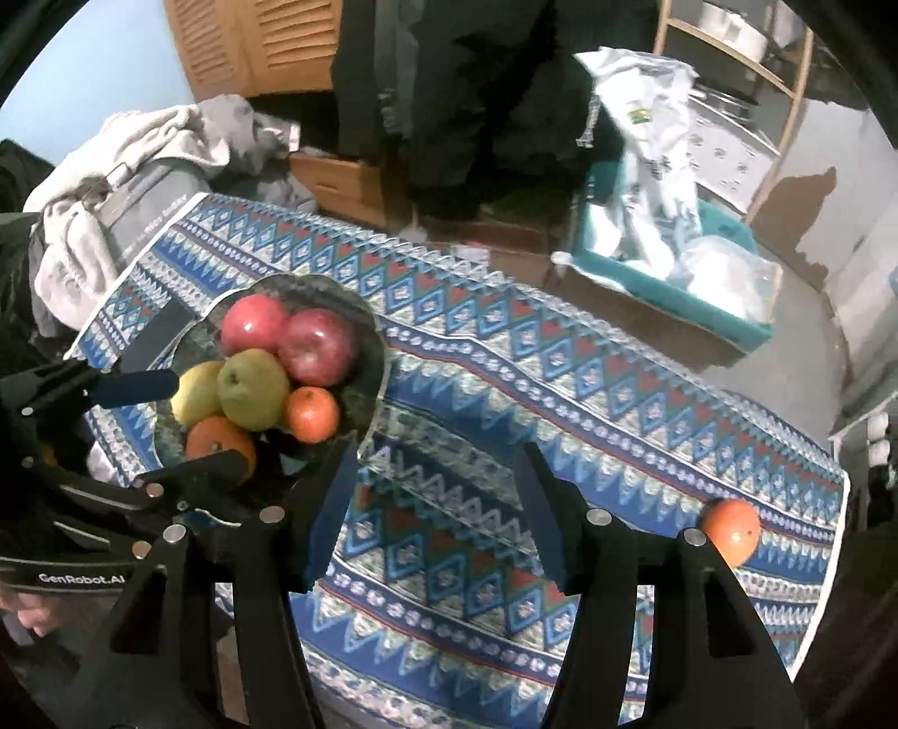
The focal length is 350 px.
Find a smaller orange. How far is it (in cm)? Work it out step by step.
Pixel: (313, 411)
Endpoints: (308, 386), (317, 443)
Size in the image = sqrt((317 - 308)^2 + (443 - 386)^2) = 58 px
Actual size ≈ 4.6 cm
Distance from the camera = focal length * actual size / size in the image = 350 * 4.6 / 58 = 27.8 cm
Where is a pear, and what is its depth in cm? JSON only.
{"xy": [253, 386], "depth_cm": 23.8}
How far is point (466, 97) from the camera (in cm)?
38.6
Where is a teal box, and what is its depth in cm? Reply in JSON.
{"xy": [634, 284], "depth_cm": 39.8}
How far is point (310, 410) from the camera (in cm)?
25.9
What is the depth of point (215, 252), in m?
0.409
